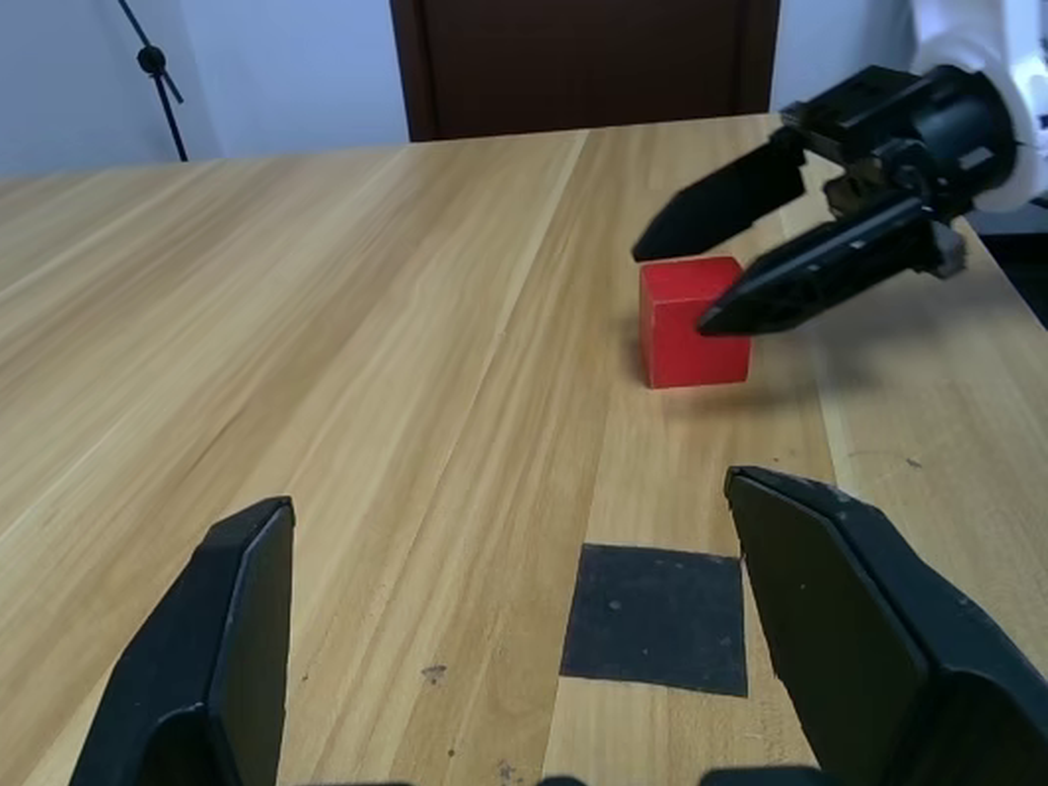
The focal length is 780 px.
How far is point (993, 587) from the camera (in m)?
0.220
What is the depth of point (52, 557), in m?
0.289
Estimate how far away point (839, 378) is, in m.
0.314
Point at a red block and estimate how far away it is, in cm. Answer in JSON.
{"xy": [677, 287], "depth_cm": 31.1}
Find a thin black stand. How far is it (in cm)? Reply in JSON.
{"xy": [150, 58], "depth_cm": 160.6}
